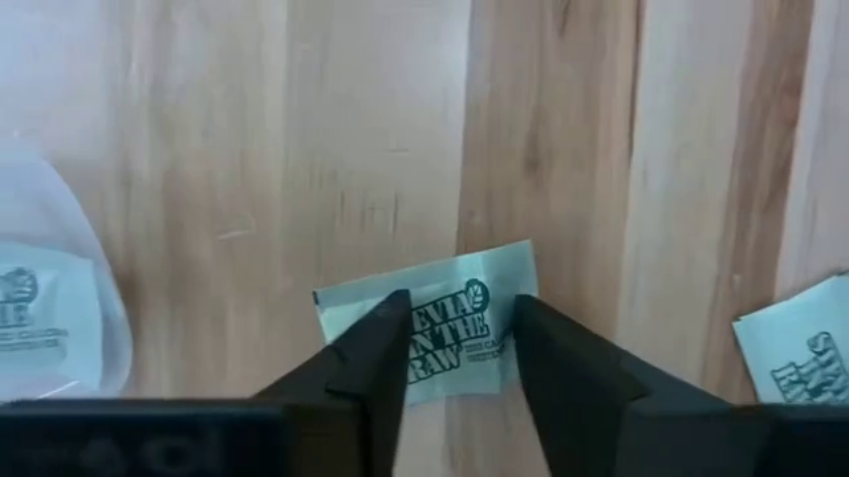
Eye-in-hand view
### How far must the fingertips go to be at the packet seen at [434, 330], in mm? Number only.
9

